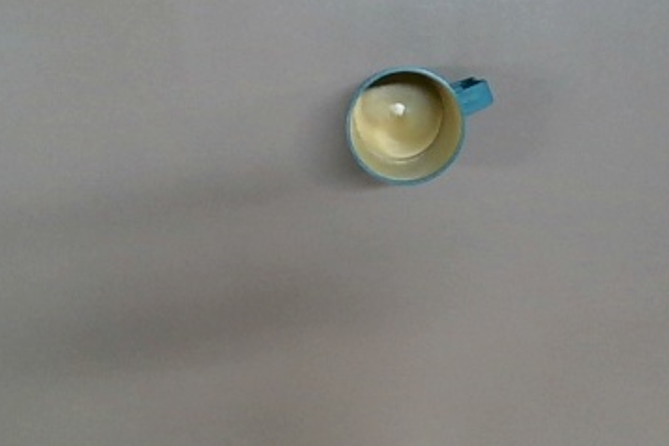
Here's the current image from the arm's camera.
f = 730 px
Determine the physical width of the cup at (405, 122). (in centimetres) I'd put it at 9.5 centimetres.
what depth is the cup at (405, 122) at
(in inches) Roughly 23.1 inches.
